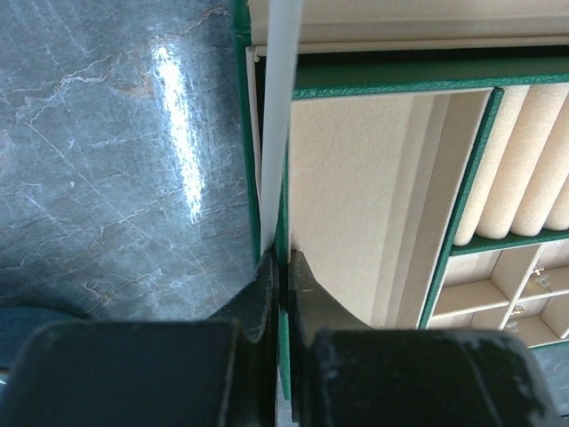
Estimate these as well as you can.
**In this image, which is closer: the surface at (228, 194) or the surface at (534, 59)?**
the surface at (534, 59)

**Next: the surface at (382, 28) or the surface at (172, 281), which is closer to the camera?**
the surface at (382, 28)

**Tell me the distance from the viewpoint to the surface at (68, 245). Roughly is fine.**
around 0.21 m

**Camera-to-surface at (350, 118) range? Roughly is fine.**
around 0.12 m

